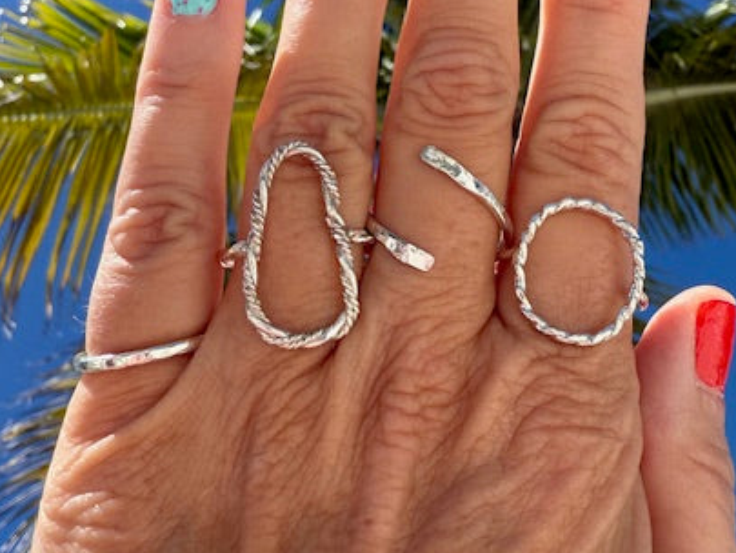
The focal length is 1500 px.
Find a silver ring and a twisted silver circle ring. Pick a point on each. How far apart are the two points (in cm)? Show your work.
Silver ring: at (338, 244), depth ≈ 20.7 cm
Twisted silver circle ring: at (633, 290), depth ≈ 20.4 cm
Difference across the image ≈ 4.1 cm
Depth difference = 20.7 - 20.4 = 0.3 cm
Total distance = √(difference across the image² + depth difference²) = √(4.1² + 0.3²) = 4.1 cm
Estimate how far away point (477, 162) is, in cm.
21.1
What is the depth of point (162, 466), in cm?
20.3
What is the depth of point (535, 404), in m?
0.202
